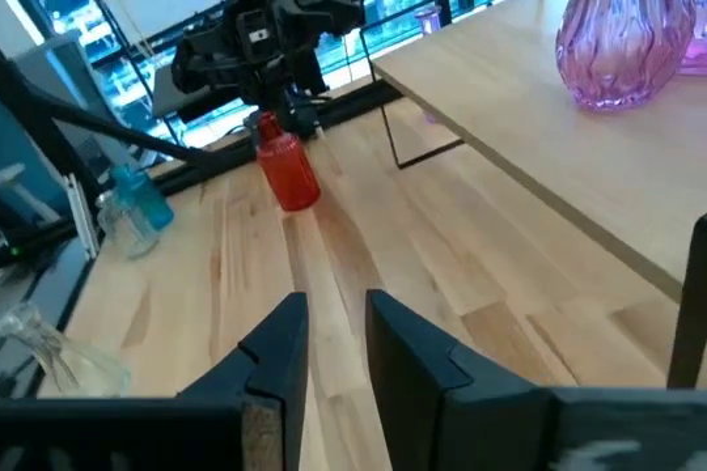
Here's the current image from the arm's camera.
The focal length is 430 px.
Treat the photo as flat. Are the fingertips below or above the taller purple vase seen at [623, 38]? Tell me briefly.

The fingertips appear below the taller purple vase seen at [623, 38] in the photo.

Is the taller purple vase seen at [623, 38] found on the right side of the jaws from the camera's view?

Yes.

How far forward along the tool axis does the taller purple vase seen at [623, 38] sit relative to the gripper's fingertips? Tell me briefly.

Looks like 0.138 m.

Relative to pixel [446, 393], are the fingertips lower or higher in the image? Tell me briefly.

In the image, the fingertips appear higher than pixel [446, 393].

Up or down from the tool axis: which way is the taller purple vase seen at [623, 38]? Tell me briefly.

It's up.

